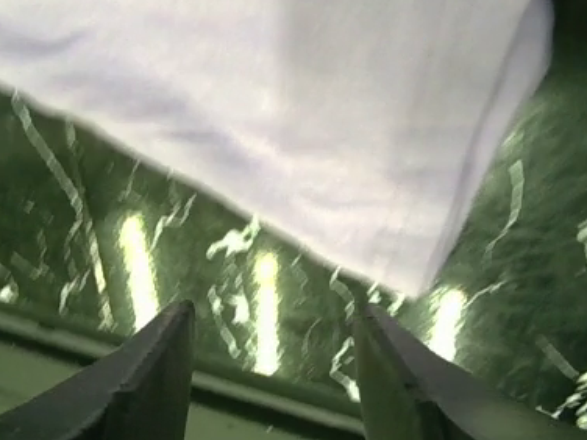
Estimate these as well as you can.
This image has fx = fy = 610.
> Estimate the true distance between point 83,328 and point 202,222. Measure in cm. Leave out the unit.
12.3
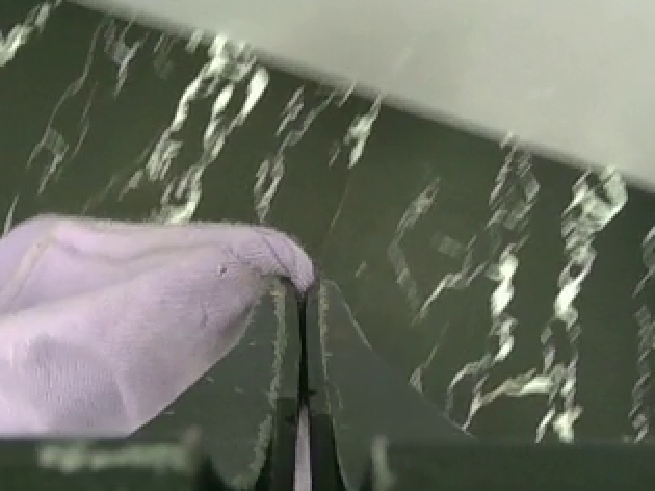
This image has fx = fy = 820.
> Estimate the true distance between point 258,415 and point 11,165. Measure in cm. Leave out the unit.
37.7
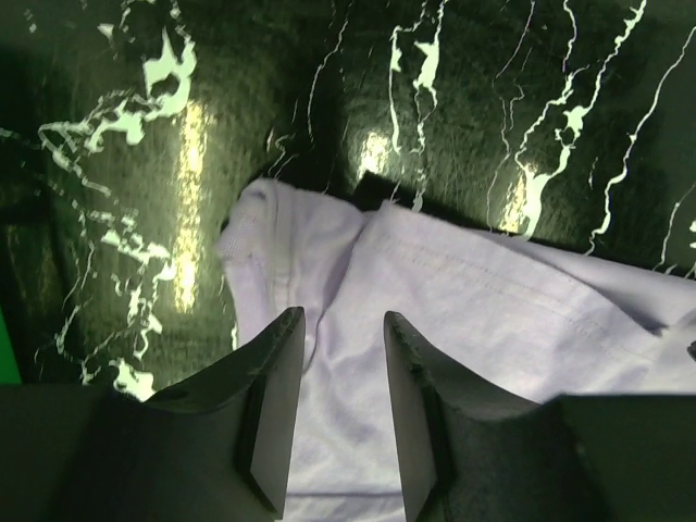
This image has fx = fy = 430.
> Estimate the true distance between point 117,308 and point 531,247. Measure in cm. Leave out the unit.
18.3
